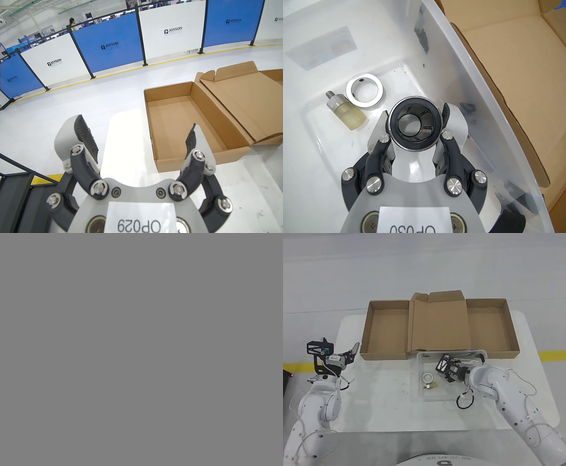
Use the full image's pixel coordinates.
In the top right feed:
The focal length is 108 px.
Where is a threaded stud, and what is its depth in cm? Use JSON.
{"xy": [346, 112], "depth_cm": 13.7}
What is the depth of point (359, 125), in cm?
15.0
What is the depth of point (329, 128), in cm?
15.0
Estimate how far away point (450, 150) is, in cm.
7.9
